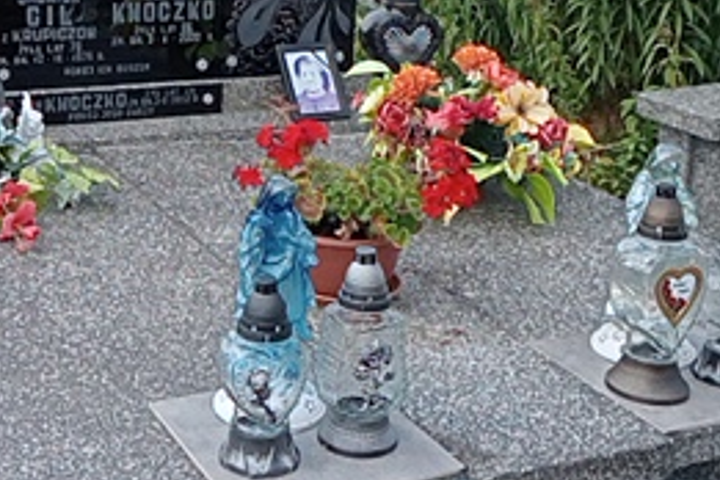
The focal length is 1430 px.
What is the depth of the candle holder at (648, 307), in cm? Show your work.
Endpoints: (670, 183), (641, 405)
Actual span ~ 34.2 cm
Apparent span = sqrt((670 - 641)**2 + (405 - 183)**2) = 224 px
Depth = focal length * actual span / apparent span = 1430 * 34.2 / 224 = 218.3 cm
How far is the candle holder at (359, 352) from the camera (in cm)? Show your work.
Endpoints: (359, 246), (359, 459)
Actual span ~ 29.5 cm
Apparent span = 459 - 246 = 213 px
Depth = focal length * actual span / apparent span = 1430 * 29.5 / 213 = 198.1 cm
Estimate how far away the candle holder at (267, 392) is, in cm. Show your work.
Endpoints: (263, 281), (260, 479)
Actual span ~ 27.2 cm
Apparent span = sqrt((263 - 260)**2 + (479 - 281)**2) = 198 px
Depth = focal length * actual span / apparent span = 1430 * 27.2 / 198 = 196.4 cm
